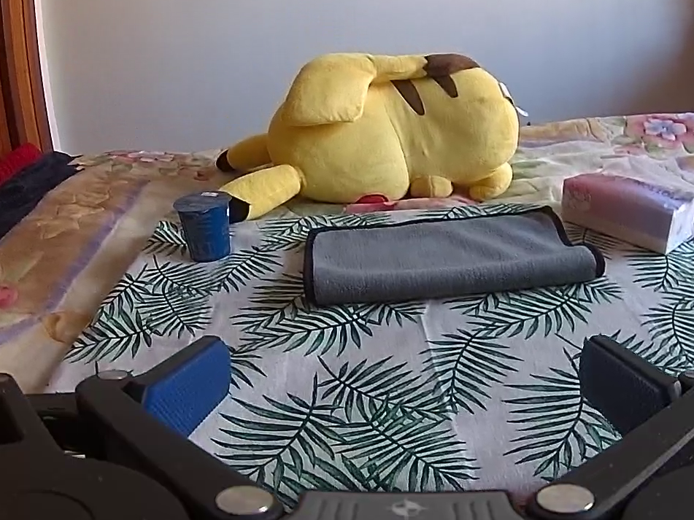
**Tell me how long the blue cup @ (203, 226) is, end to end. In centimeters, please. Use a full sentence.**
Measured along its longest side, the blue cup @ (203, 226) is about 7.6 cm.

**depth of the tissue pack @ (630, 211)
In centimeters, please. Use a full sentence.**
The tissue pack @ (630, 211) appears at a camera distance of 58.3 cm.

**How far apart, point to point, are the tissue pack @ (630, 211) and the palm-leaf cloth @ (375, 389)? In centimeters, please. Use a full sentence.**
distance from the tissue pack @ (630, 211) to the palm-leaf cloth @ (375, 389) is roughly 36.9 cm

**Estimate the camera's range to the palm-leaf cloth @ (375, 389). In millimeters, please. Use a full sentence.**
Looking through the camera, the palm-leaf cloth @ (375, 389) is about 374 mm away.

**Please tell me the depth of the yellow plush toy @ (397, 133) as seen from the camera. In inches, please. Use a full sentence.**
Seen from the camera, the yellow plush toy @ (397, 133) lies at a depth of 30.7 in.

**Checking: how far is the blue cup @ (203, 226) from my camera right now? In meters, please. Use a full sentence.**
From the lens, the blue cup @ (203, 226) is about 0.558 m away.

